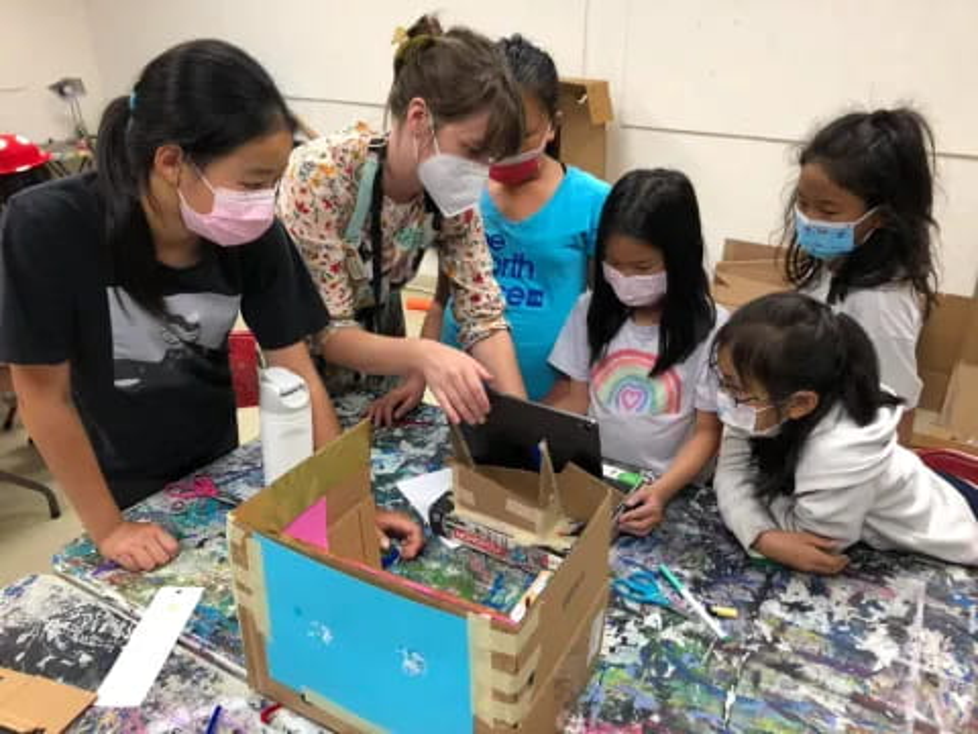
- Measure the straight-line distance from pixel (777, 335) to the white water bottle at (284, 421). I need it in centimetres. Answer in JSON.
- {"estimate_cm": 74.7}
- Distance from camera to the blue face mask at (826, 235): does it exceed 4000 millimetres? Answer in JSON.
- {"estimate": false}
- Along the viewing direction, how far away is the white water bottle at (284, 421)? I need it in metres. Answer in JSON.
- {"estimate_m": 1.700}
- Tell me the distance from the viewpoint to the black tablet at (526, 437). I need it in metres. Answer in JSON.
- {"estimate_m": 1.710}
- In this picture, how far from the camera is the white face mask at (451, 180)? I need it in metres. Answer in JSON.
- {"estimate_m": 1.909}
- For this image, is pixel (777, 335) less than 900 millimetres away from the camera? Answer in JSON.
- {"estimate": false}
